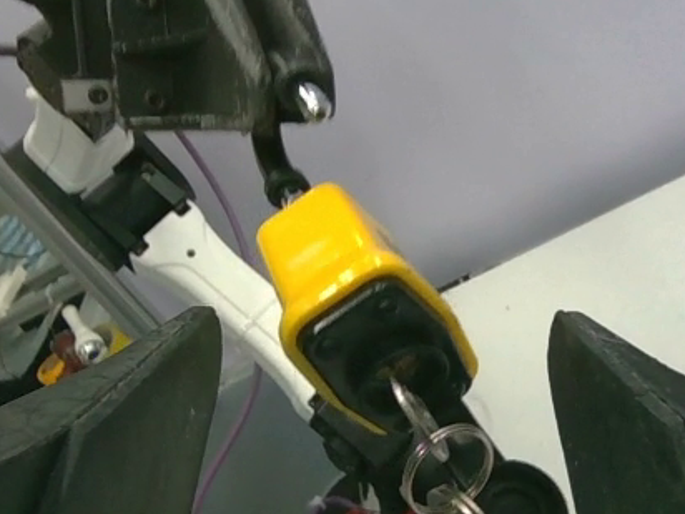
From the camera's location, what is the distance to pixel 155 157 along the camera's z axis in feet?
1.974

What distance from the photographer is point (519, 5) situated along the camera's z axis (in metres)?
0.704

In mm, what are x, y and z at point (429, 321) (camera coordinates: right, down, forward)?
(17, 12, 138)

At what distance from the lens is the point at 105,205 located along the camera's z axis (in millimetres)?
578

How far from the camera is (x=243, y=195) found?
31.69 inches

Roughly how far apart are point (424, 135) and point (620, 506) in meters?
0.698

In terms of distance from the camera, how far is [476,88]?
0.750 meters

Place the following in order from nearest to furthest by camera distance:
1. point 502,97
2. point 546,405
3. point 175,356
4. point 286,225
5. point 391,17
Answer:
point 175,356
point 286,225
point 546,405
point 391,17
point 502,97

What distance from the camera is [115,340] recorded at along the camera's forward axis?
1.038 m

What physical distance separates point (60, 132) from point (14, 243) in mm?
978

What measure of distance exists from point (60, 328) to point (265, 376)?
0.682 m

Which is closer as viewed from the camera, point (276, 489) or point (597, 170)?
point (276, 489)

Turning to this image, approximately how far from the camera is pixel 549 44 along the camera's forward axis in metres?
0.727

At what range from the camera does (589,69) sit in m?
0.744

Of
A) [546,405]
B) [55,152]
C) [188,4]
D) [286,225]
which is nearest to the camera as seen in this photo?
[286,225]

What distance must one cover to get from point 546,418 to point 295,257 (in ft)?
1.782

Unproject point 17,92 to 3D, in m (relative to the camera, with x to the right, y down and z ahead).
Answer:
(-0.307, -0.157, 0.702)

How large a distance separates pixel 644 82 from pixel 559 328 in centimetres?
71.0

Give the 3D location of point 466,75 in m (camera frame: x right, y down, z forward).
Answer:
(0.130, -0.189, 0.742)

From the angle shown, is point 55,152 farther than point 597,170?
No

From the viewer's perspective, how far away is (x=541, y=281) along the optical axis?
0.769m

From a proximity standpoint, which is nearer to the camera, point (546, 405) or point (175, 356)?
point (175, 356)

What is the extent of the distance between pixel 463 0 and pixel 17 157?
0.428 m
